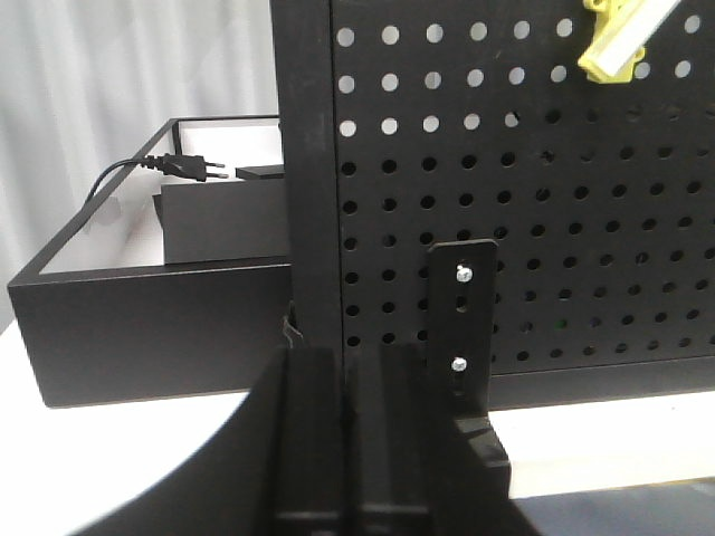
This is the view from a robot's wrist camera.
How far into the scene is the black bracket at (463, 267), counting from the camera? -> I'd estimate 231 millimeters.
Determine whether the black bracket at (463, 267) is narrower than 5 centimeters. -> Yes.
